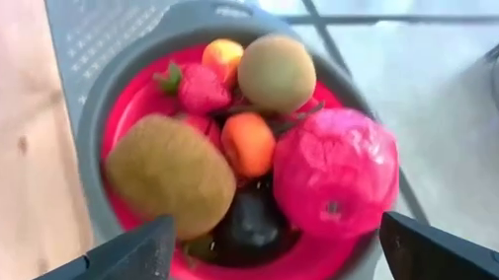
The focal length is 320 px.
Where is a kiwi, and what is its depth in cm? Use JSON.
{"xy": [170, 176], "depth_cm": 16.3}
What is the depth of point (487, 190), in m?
1.770
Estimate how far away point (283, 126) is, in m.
0.213
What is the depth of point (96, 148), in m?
0.167
